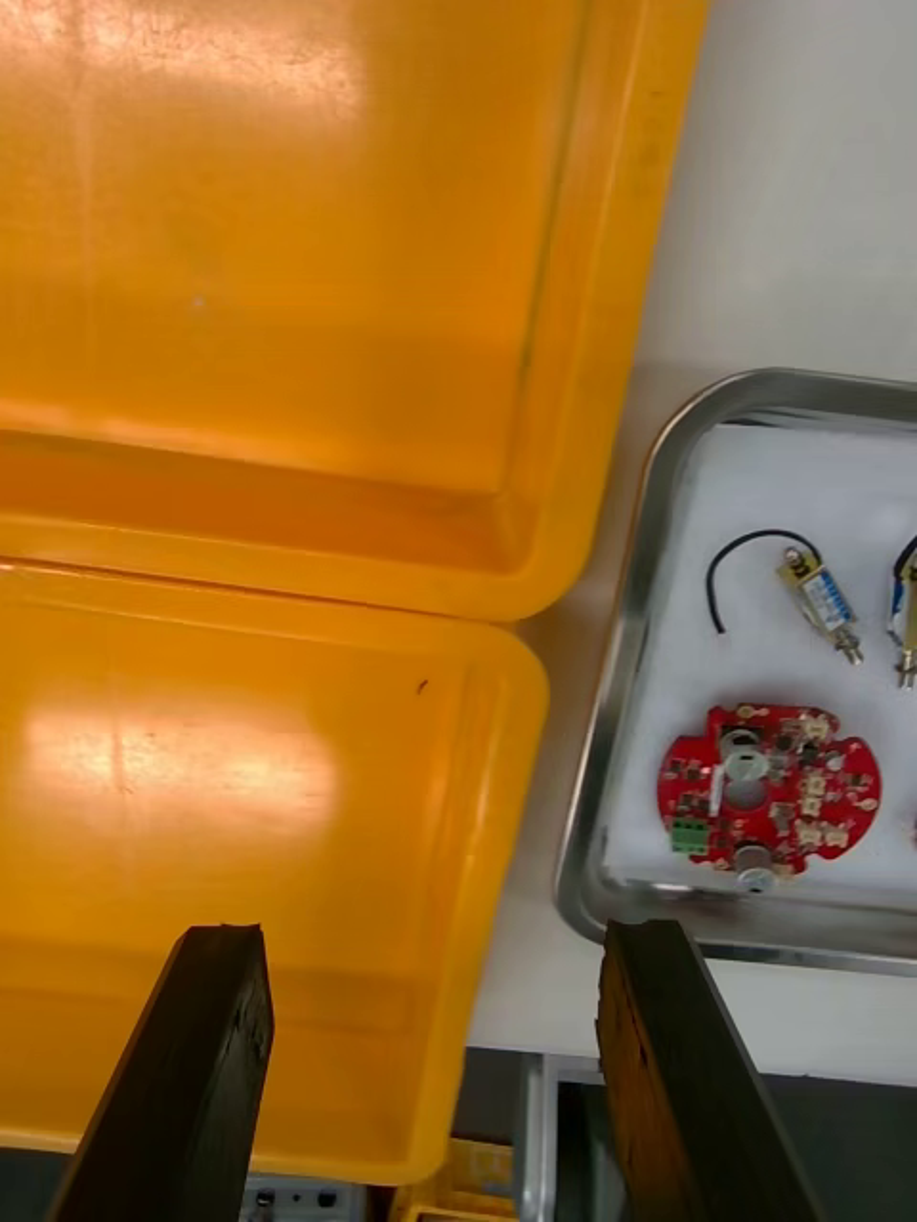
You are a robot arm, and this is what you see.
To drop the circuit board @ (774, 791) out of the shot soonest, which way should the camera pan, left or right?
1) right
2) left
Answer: 2
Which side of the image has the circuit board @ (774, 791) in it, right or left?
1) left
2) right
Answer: 2
